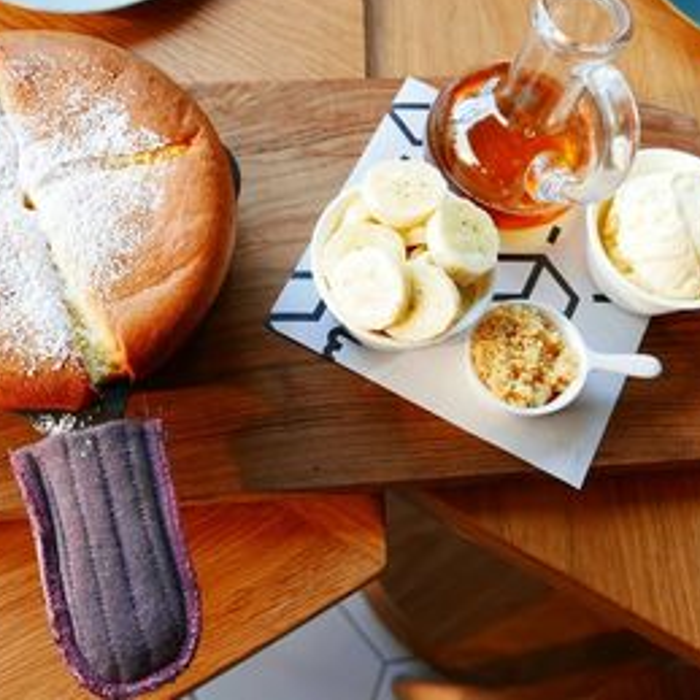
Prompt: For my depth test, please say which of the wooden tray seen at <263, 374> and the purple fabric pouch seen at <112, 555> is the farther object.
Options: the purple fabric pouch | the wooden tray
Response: the wooden tray

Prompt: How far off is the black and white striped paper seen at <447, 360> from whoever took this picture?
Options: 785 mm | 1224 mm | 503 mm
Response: 785 mm

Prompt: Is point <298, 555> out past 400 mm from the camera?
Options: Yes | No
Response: Yes

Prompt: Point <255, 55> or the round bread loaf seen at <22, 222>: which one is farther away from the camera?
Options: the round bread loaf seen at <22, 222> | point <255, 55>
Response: point <255, 55>

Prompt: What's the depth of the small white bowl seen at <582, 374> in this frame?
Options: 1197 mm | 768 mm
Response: 768 mm

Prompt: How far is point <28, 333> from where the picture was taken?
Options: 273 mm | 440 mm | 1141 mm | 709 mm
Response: 709 mm

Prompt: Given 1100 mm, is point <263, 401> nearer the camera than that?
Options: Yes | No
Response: Yes

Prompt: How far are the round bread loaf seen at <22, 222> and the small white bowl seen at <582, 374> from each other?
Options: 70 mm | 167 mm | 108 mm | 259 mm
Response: 259 mm

